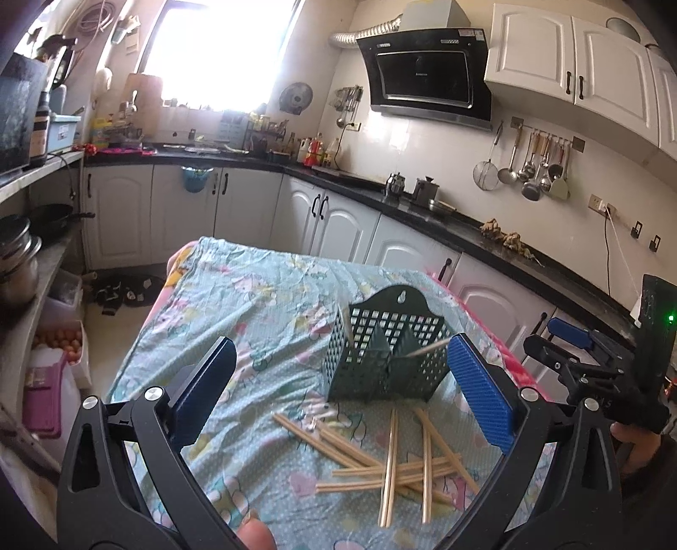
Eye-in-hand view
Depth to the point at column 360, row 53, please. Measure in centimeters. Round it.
~170 cm
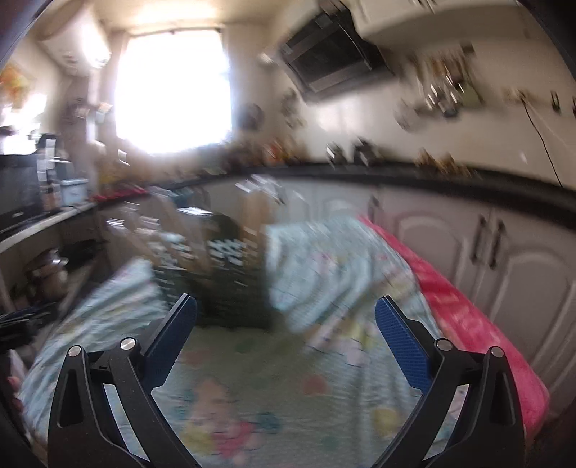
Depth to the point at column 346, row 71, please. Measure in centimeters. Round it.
~111 cm
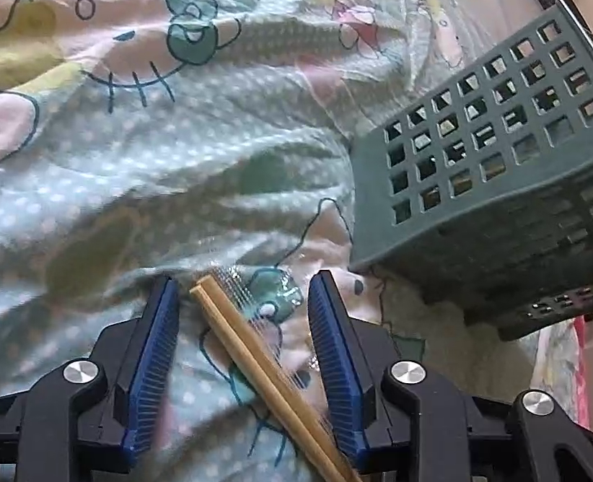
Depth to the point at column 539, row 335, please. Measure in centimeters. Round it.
~34 cm
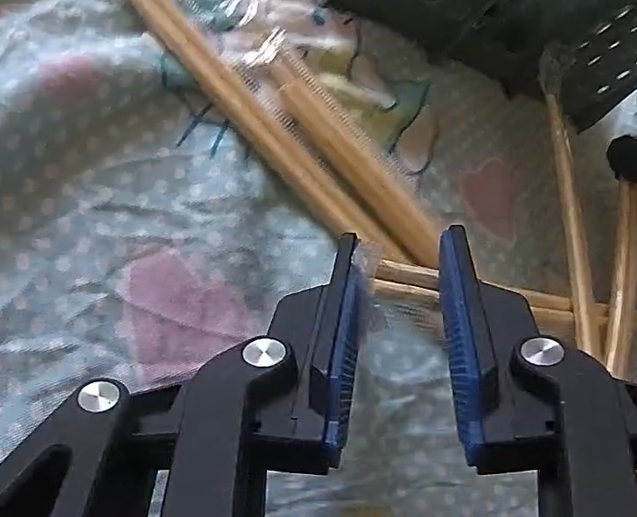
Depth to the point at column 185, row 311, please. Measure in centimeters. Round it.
~12 cm
